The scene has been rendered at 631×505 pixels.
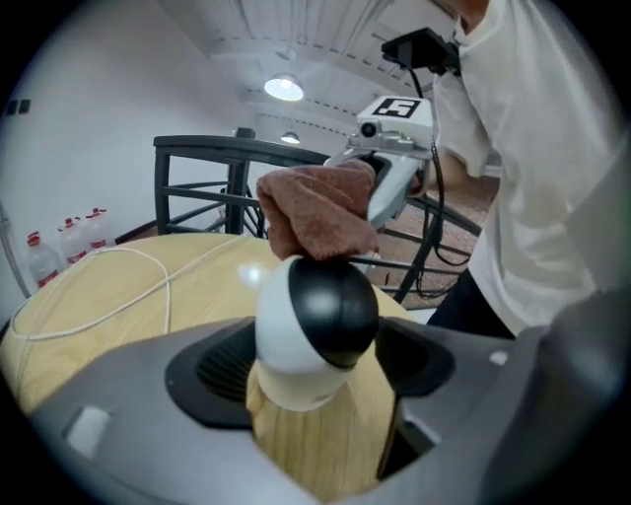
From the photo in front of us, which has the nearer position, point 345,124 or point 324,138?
point 345,124

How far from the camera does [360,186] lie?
9.1 cm

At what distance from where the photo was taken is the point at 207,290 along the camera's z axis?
15.5cm

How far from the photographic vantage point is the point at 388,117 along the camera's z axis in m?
0.124

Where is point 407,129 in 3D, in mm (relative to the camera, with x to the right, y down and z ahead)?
(101, -131, 121)

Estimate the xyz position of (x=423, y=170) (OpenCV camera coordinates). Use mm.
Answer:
(125, -91, 137)

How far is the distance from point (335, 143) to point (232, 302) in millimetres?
5650

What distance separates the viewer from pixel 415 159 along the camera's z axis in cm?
12.1

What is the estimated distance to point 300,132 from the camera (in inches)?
162.00

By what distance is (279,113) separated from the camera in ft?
11.282

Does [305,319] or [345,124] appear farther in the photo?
[345,124]

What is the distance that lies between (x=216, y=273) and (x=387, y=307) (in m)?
0.261

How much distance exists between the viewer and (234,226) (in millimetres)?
1452

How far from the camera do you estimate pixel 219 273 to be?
18.9 centimetres

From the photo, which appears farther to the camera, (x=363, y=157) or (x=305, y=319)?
(x=363, y=157)

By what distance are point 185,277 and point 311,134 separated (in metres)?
5.536

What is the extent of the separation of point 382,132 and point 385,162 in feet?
0.151

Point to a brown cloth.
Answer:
(315,212)
